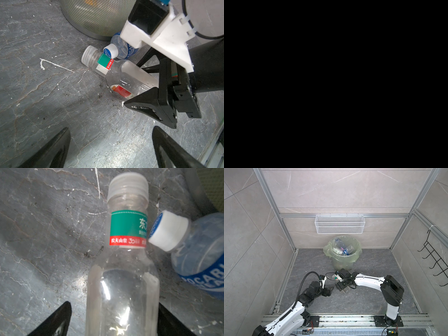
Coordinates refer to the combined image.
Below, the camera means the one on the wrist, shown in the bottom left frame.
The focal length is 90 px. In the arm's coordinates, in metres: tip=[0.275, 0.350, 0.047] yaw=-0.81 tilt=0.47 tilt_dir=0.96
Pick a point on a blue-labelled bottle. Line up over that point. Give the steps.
Blue-labelled bottle: pixel (210, 258)
Spot straight below the gripper: (114, 290)
Gap right in the image ~ 0.070 m
Gap up in the image ~ 0.046 m
Image right, in the arm's axes = (cos(yaw), sin(yaw)) = (cos(-0.81), sin(-0.81)) = (0.689, -0.724)
Image up, in the arm's axes = (-sin(yaw), cos(yaw)) = (0.724, 0.689)
Move = gap right * image right + gap up * image up = 0.070 * (0.689, -0.724) + 0.046 * (0.724, 0.689) = (0.082, -0.019) m
Goal = tip + move = (0.275, 0.350) + (0.082, -0.019) = (0.357, 0.331) m
Distance to move = sqrt(0.082**2 + (-0.019)**2) = 0.084 m
Already lined up (within 0.02 m)? 0.084 >= 0.02, so no
